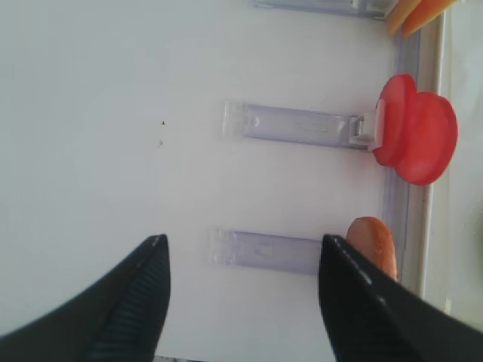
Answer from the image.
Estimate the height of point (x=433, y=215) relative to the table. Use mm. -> 0
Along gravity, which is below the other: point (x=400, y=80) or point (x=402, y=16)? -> point (x=402, y=16)
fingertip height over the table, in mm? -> 246
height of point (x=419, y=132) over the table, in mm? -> 60
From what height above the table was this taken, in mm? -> 369
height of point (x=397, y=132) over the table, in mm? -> 71
